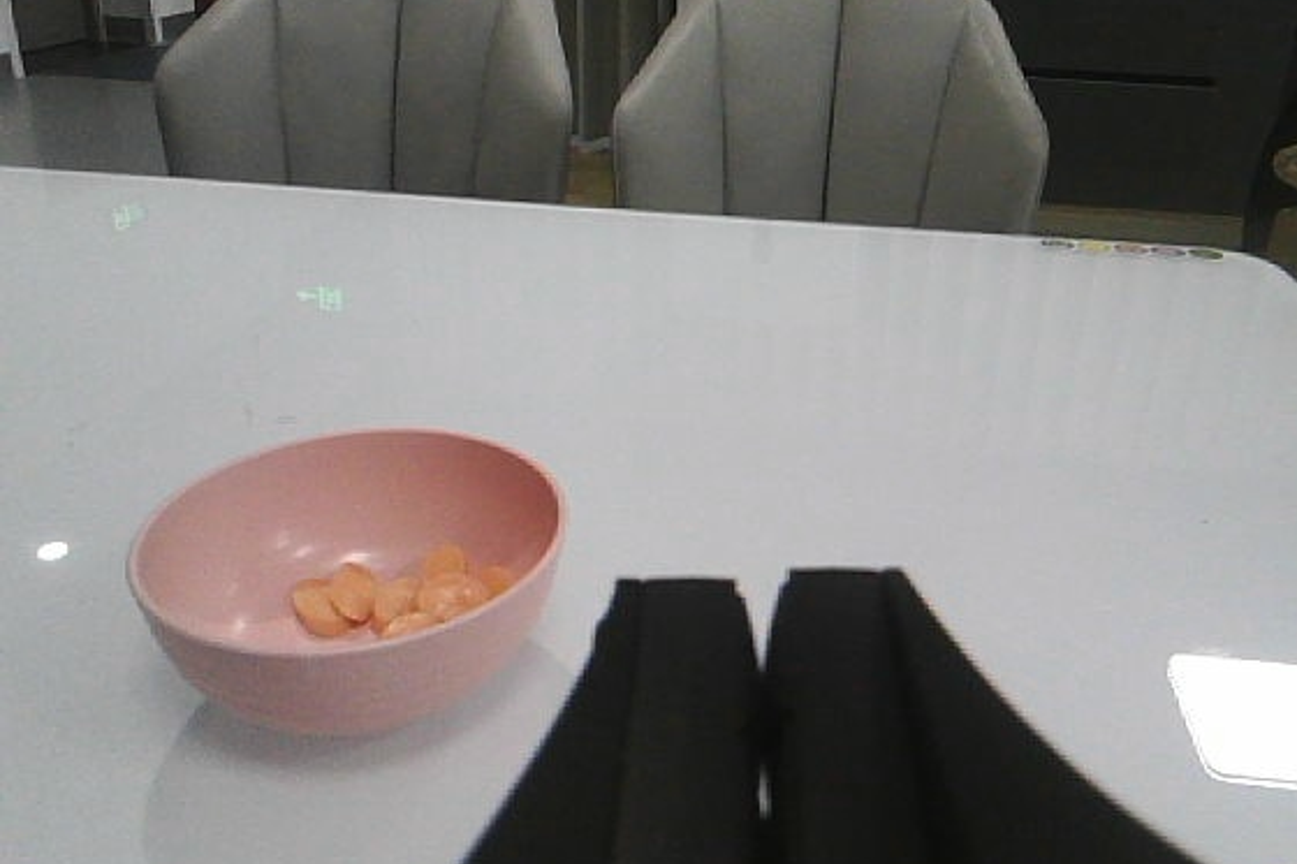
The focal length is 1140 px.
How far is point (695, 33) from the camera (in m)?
1.28
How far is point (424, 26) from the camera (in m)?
1.36
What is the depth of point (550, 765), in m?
0.09
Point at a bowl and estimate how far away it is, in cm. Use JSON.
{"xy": [274, 520], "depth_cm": 41.7}
